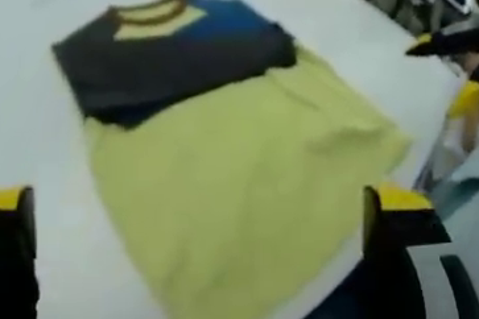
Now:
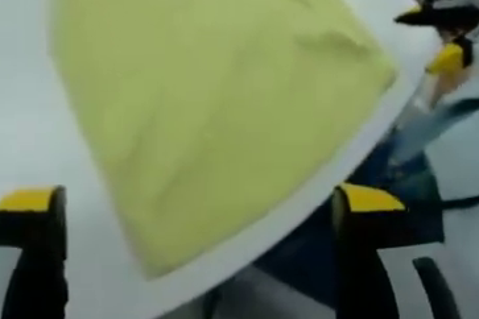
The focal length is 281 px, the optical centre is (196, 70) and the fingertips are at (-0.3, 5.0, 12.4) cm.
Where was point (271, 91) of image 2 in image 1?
[286, 202]
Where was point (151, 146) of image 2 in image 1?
[187, 264]
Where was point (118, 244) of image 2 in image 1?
out of view
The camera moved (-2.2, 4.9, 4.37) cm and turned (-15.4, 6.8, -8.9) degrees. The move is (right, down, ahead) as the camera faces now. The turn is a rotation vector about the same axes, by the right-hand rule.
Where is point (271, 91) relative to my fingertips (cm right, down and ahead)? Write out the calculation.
Match in image 1: (286, 202)
Lens distortion: too large to triangulate
Depth ~ 22.3 cm
Right of the camera ~ 6.1 cm
Down from the camera ~ 1.7 cm
Offset = (right, down, depth) - fingertips = (6.1, 1.7, 22.3) - (-0.3, 5.0, 12.4) = (6.4, -3.3, 9.9) cm
Would closing now pinch that exact spot? no
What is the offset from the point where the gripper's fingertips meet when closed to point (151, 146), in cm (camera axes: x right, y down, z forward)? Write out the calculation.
Match in image 1: (187, 264)
Lens distortion: too large to triangulate
Depth ~ 16.9 cm
Right of the camera ~ -2.8 cm
Down from the camera ~ 4.8 cm
Offset = (right, down, depth) - fingertips = (-2.8, 4.8, 16.9) - (-0.3, 5.0, 12.4) = (-2.5, -0.2, 4.5) cm
Would closing now pinch that exact spot? no
